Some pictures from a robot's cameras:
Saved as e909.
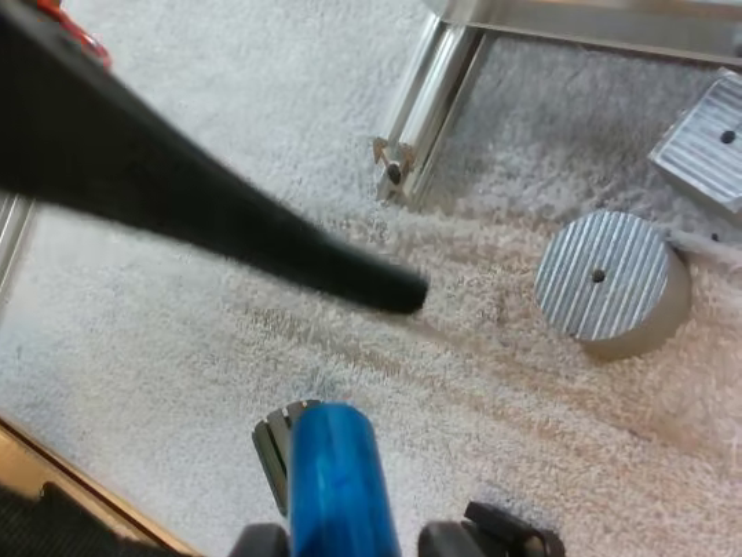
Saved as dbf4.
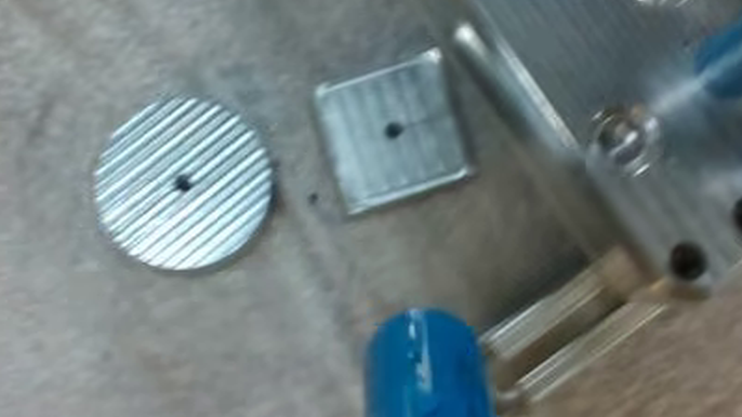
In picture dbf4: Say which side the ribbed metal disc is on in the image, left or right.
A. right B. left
B
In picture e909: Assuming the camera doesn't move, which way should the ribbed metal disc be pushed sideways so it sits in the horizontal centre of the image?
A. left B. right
A
